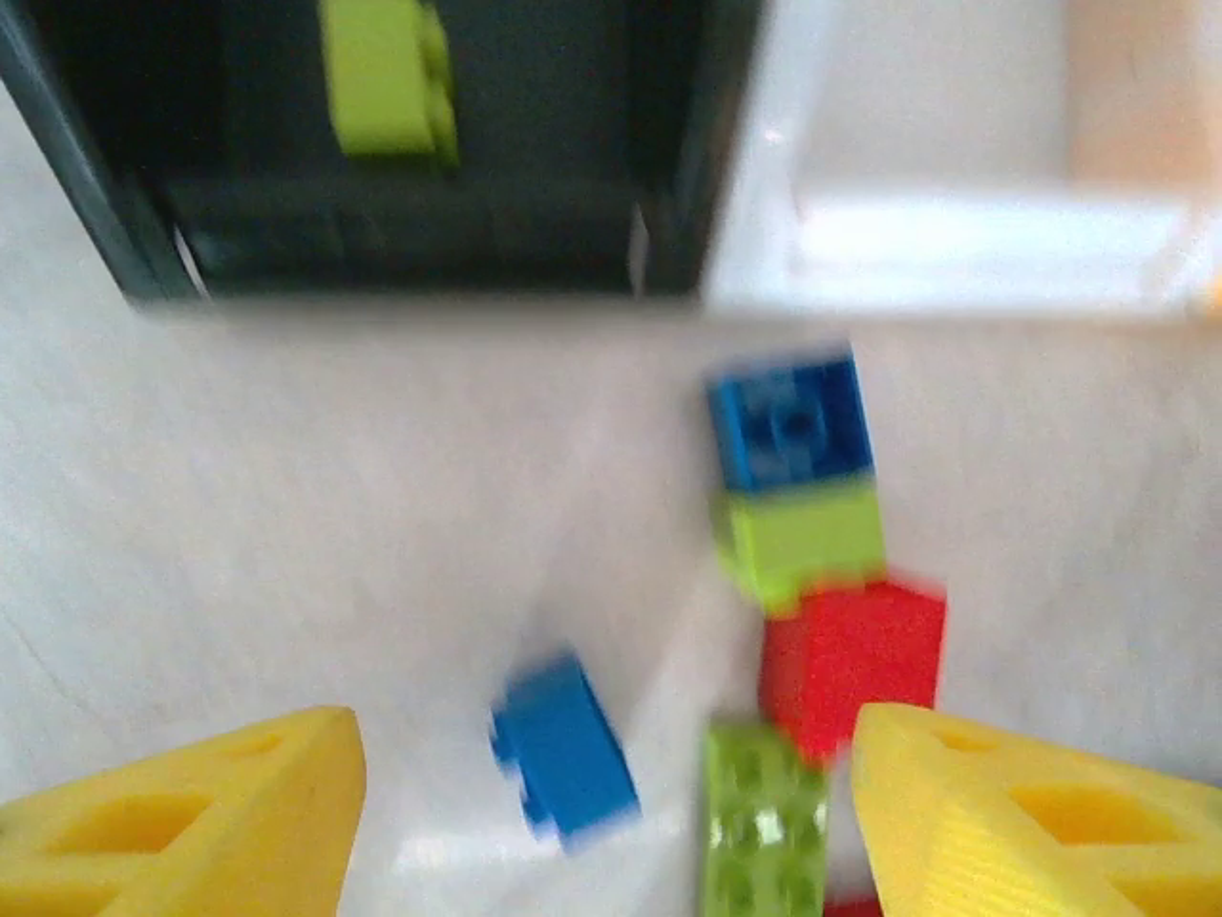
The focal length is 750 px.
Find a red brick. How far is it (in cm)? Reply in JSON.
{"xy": [854, 660], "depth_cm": 16.9}
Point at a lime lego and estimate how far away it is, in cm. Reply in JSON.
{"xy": [392, 77], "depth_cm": 15.3}
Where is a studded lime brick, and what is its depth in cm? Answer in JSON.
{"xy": [764, 812], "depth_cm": 18.8}
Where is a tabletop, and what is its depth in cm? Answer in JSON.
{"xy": [287, 516], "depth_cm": 18.6}
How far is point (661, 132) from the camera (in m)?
0.15
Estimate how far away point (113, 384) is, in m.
0.18
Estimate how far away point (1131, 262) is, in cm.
16.7
